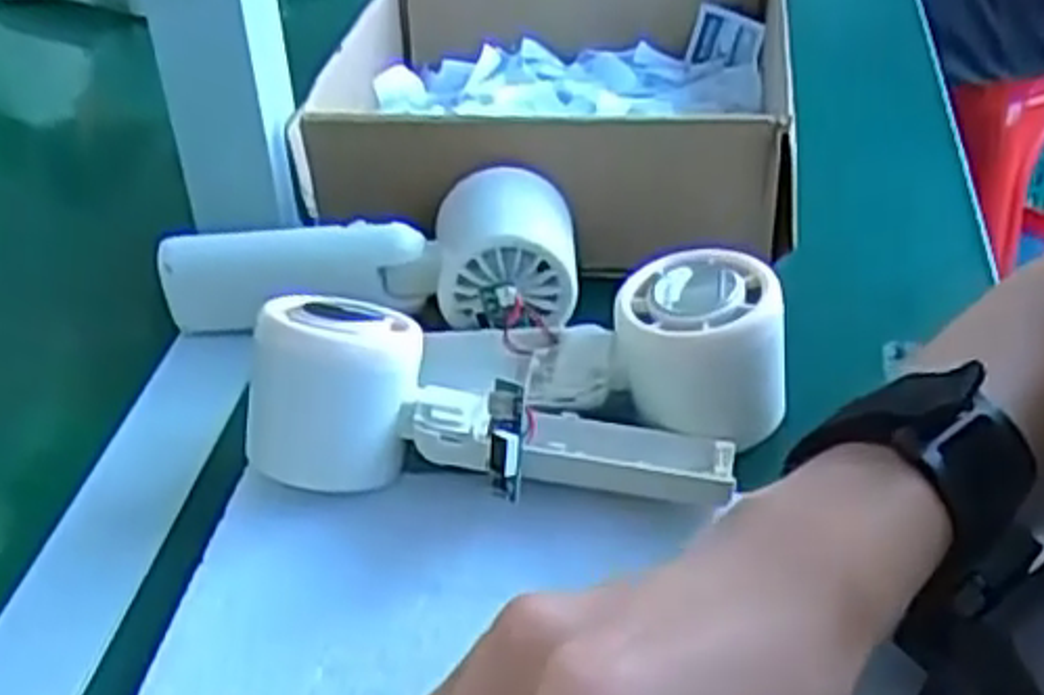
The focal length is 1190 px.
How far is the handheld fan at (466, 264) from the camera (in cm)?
48.7
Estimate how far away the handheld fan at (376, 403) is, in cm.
39.5
